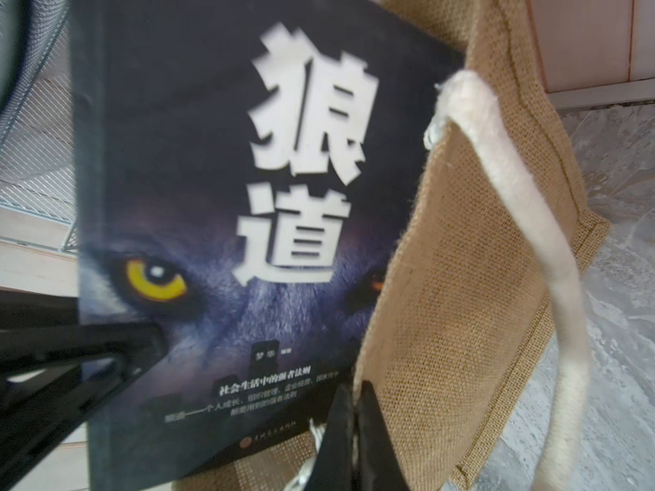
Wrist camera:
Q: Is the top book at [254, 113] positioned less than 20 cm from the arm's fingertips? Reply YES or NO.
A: YES
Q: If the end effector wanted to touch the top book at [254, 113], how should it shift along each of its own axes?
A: 3.3 cm to the left, 8.3 cm up and 3.1 cm forward
